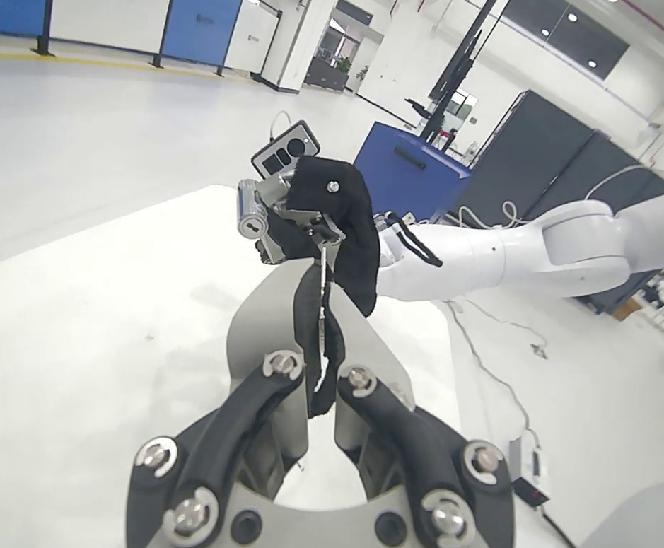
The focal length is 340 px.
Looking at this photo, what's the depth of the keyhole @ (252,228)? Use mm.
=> Roughly 211 millimetres.
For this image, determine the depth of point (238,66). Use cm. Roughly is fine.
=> 480 centimetres.
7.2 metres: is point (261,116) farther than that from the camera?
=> No
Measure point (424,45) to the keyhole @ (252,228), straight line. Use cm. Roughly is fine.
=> The distance is about 727 centimetres.
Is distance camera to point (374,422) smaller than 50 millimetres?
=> No
